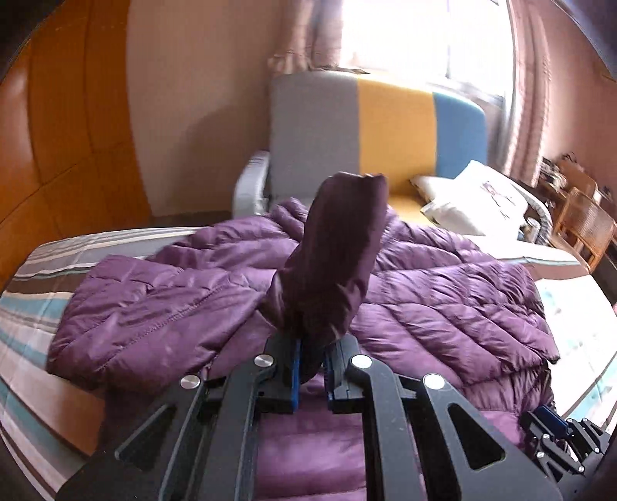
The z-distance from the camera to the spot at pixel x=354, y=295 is 8.6 centimeters.
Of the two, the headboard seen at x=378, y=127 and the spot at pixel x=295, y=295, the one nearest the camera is the spot at pixel x=295, y=295.
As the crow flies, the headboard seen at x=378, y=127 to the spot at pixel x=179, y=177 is 117.8 centimeters.
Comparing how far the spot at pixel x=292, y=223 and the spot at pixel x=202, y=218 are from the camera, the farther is the spot at pixel x=202, y=218.
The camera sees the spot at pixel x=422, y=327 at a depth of 17.6 centimeters.
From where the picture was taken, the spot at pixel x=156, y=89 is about 91.9 centimeters away.
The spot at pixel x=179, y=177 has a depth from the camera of 128.0 centimeters.
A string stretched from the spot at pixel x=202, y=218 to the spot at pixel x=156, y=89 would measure 91.8 centimeters.
